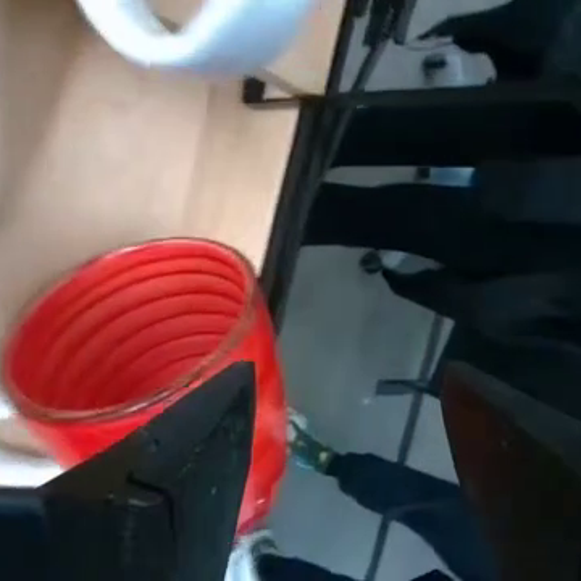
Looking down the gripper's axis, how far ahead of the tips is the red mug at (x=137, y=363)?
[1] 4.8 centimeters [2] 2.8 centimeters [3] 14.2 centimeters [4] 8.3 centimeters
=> [4] 8.3 centimeters
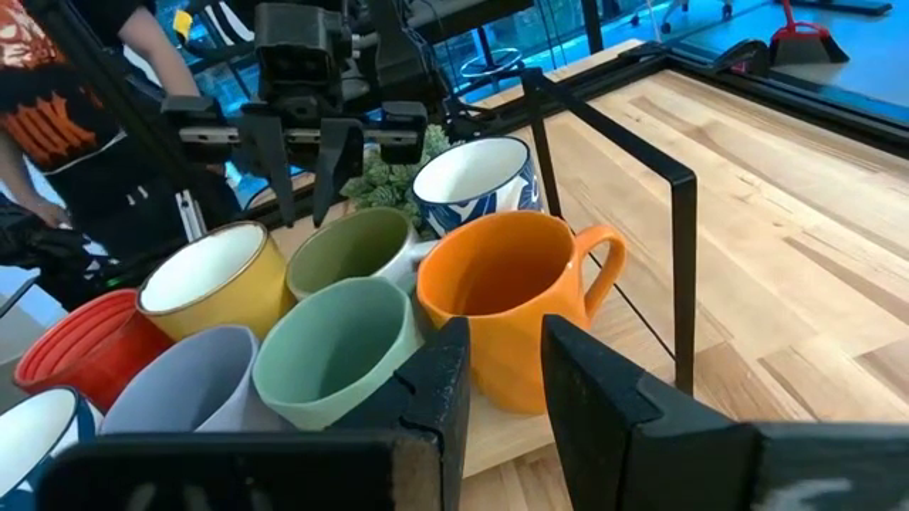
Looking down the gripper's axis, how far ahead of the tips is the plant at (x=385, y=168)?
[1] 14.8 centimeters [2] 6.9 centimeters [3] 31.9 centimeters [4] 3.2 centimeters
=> [3] 31.9 centimeters
